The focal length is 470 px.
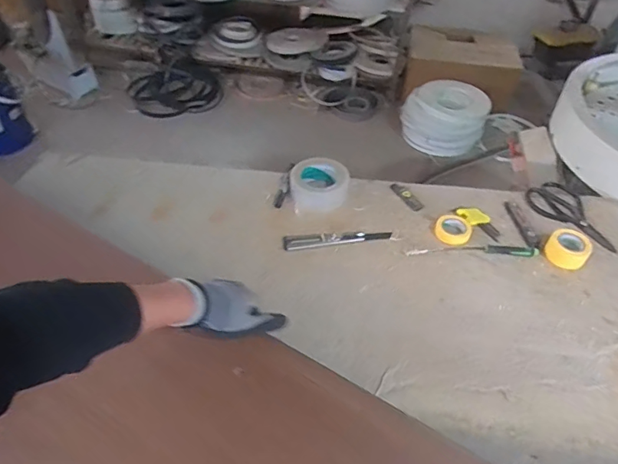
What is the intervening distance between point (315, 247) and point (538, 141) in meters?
0.633

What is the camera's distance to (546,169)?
1065mm

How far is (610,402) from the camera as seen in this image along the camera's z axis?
63.5 centimetres

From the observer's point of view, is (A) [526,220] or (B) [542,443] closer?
(B) [542,443]

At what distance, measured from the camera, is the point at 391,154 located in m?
2.453

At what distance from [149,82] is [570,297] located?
7.521 ft

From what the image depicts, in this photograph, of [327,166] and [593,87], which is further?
[593,87]

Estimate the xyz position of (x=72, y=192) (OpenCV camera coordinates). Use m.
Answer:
(-0.537, -0.089, 1.062)

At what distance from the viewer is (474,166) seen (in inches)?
92.26

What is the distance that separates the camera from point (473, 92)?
2.252m

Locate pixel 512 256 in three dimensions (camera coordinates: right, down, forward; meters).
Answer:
(0.355, 0.043, 0.816)

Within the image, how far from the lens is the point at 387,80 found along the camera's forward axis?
8.376ft

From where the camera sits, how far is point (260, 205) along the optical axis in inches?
35.74

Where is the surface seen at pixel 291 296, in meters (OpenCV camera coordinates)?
(-0.029, 0.105, 0.770)

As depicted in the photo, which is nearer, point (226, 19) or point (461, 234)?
point (461, 234)

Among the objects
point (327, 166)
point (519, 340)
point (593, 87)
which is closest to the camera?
point (519, 340)

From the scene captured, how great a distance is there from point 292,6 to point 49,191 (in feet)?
6.074

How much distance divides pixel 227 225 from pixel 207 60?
1.963m

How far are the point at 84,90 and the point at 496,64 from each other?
212.4 cm

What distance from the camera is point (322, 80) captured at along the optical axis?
102.10 inches

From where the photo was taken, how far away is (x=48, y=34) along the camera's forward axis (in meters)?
2.159

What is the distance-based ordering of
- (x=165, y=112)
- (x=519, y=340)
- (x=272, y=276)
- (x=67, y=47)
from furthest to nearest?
1. (x=165, y=112)
2. (x=67, y=47)
3. (x=272, y=276)
4. (x=519, y=340)

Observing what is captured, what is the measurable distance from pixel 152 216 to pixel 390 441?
22.85 inches
